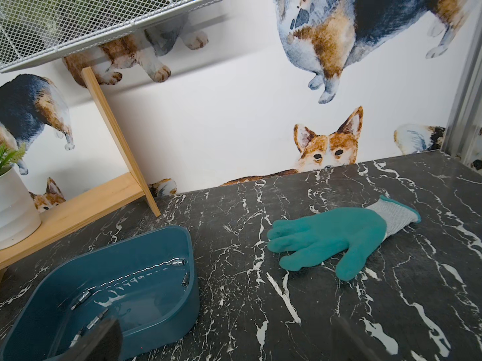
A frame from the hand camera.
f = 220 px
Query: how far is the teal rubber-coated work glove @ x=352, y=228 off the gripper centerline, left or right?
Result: About 0.189 m right, I think.
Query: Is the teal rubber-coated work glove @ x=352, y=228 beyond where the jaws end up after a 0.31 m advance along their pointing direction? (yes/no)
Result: no
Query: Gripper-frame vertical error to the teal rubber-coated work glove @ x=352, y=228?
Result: Move 0.098 m down.
